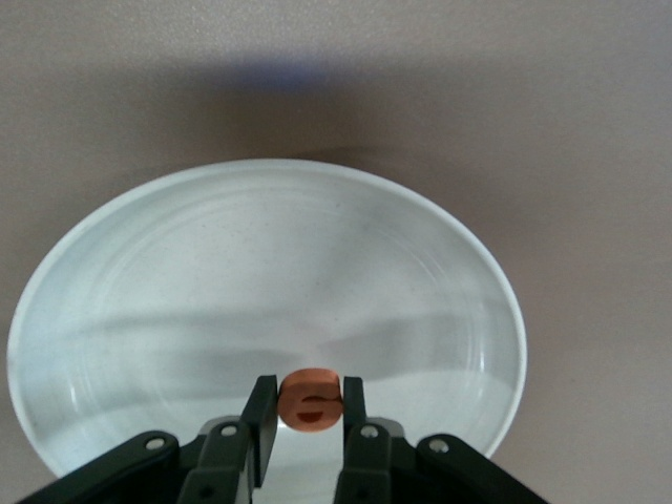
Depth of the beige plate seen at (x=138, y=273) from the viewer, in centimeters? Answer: Roughly 15.4 centimeters.
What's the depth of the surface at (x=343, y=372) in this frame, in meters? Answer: Somewhere near 0.182 meters.
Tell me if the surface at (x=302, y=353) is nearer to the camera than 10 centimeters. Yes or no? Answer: No
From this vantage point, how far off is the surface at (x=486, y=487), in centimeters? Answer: I'd say 9.4 centimeters.
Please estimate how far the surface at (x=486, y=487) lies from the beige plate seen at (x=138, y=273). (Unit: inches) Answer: Estimated: 5.3 inches.
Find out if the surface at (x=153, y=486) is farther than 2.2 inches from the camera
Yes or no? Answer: Yes
